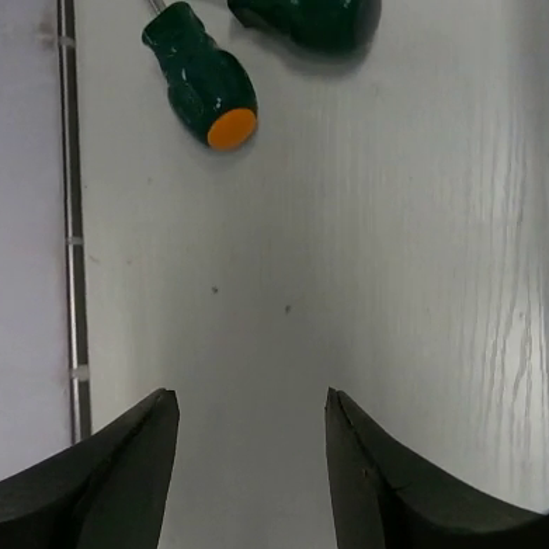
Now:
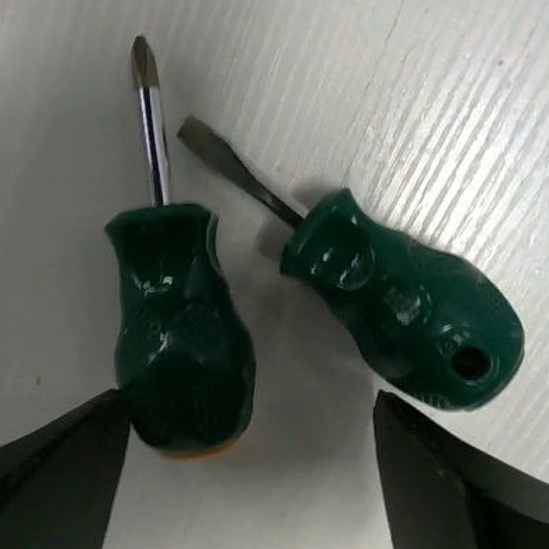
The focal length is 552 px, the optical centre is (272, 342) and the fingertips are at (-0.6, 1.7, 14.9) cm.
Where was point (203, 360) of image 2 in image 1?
[209, 74]
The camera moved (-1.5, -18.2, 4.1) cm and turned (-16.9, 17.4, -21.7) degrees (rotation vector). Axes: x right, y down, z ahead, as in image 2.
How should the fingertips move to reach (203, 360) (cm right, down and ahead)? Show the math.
In image 1: (209, 74)
Lens distortion: small
With the camera's turn undone = (209, 74) rotated by (16.9, -17.4, 21.7) degrees = (172, -237)
Shift in y = -237 - 360 = -597 px
Pixels from centre = -237 - 342 = -579 px
Depth = (focal length · move down - pixels from centre · move ahead) / shift = (552 · (-18.2) - (-579) · 4.1) / (-597) = (-10046.4 - (-2373.9)) / (-597) = -7672.5 / (-597) = 12.9 cm
Right of the camera = (x - centre x) · depth / focal length = (203 - 272) · 12.9 / 552 = -1.6 cm
Down from the camera = (y - centre y) · depth / focal length = (360 - 342) · 12.9 / 552 = 0.4 cm
From the fingertips = (right, down, depth) - fingertips = (-1.6, 0.4, 12.9) - (-0.6, 1.7, 14.9) = (-1.0, -1.3, -2.0) cm
Would the fingertips close on that exact spot? no
